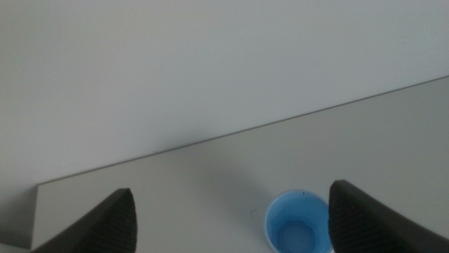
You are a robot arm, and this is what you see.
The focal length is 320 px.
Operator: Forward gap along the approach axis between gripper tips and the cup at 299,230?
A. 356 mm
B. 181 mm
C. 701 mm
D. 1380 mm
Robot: B.
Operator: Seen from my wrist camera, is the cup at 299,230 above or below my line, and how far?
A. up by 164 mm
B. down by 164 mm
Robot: B.
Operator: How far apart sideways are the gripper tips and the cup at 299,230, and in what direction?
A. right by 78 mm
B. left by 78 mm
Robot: A.
